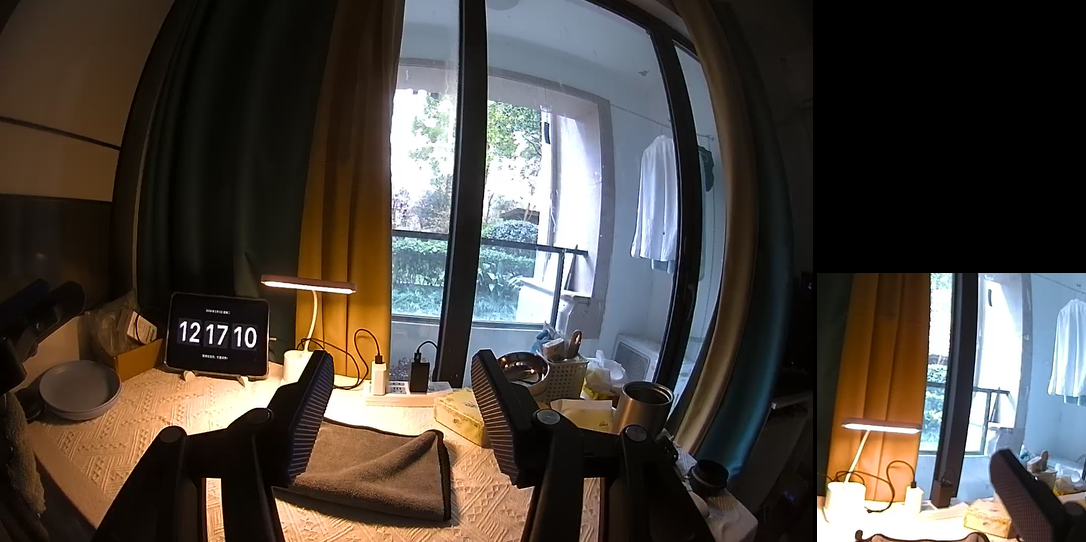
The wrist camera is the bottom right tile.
closer to camera (the spot at (1074,438) vs the spot at (873,302)): spot at (873,302)
closer to camera (the spot at (828,449) vs the spot at (998,399)): spot at (828,449)
closer to camera (the spot at (1045,284) vs the spot at (1046,427)): spot at (1045,284)
the spot at (943,378) depth from viewpoint (feet): 3.1
distance from the spot at (1045,284) to the spot at (1046,427) (feet): 4.1
Euclidean distance the spot at (828,449) to the spot at (943,378) (feet): 1.6
